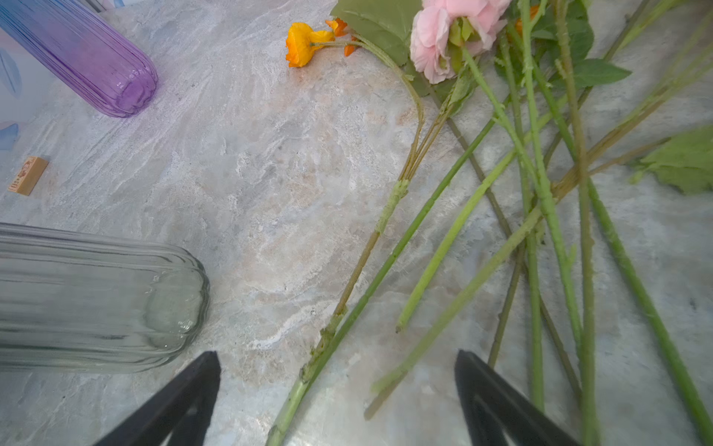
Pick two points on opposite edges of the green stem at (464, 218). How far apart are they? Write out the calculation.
Physical size: about 15.7 cm
Edges: (396, 325), (506, 155)
Apparent size = sqrt((506 - 396)^2 + (325 - 155)^2) = 202 px
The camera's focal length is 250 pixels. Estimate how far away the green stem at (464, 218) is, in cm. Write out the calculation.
Distance from the camera = focal length * physical size / apparent size = 250 * 15.7 / 202 = 19.4 cm
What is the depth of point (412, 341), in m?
0.188
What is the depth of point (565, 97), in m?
0.207
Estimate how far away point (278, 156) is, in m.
0.283
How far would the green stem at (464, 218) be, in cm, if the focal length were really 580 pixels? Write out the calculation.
Distance from the camera = focal length * physical size / apparent size = 580 * 15.7 / 202 = 45.1 cm
